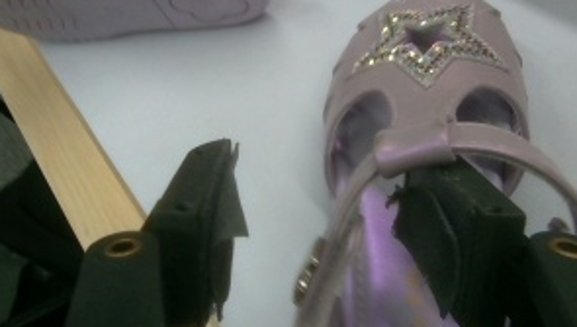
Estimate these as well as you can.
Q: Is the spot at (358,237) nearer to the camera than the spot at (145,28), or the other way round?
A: spot at (358,237)
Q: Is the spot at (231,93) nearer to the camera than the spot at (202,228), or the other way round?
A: spot at (202,228)
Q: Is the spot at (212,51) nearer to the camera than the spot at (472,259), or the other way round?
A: spot at (472,259)
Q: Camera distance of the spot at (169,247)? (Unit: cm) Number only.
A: 7.3
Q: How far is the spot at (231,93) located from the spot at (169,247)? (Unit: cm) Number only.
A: 14.1
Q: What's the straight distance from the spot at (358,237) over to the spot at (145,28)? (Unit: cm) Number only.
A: 18.3
